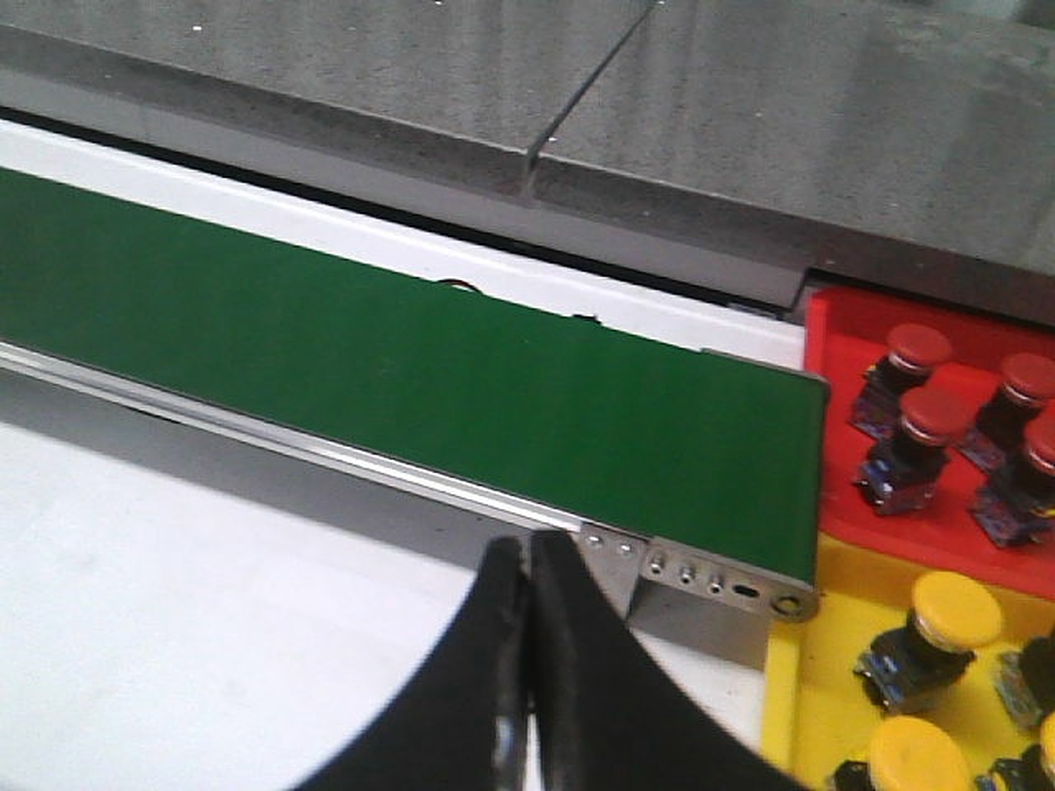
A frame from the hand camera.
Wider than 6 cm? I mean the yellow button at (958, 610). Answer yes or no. no
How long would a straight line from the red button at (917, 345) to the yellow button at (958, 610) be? 19.5 cm
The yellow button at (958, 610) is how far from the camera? 35.7 cm
